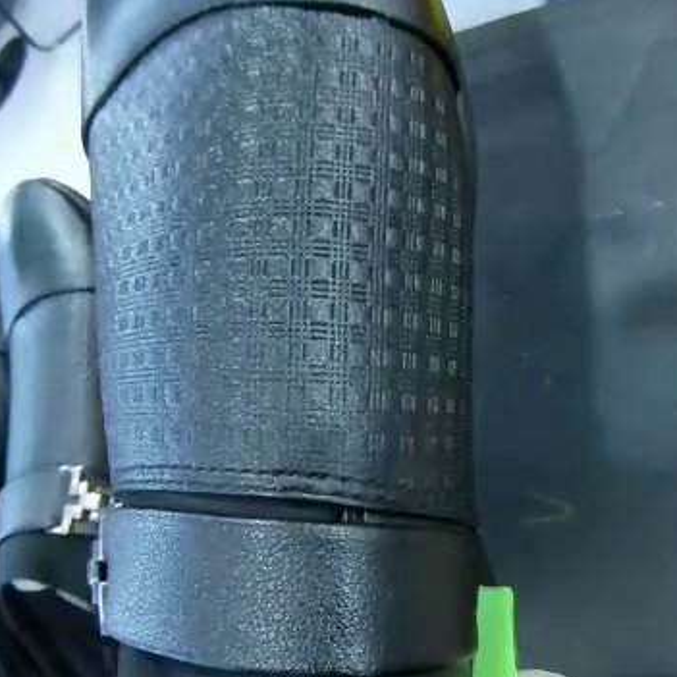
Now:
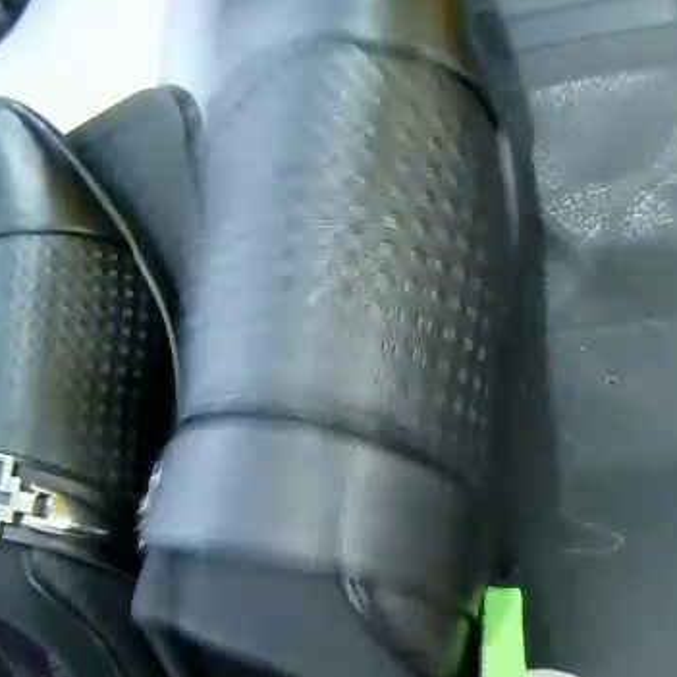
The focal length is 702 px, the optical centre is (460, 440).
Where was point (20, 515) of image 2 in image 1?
[88, 512]
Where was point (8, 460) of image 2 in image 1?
[76, 469]
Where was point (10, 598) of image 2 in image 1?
[79, 581]
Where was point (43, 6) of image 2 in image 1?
[35, 78]
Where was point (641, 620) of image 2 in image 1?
[596, 576]
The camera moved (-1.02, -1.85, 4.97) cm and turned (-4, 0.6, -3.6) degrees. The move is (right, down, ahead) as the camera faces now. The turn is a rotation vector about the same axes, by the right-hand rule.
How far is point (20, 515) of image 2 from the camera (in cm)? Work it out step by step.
Same point in image 1: (88, 512)
Lens distortion: too large to triangulate
Depth ~ 16.4 cm
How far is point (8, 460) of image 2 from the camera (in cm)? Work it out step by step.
Same point in image 1: (76, 469)
Lens distortion: too large to triangulate
Depth ~ 16.7 cm
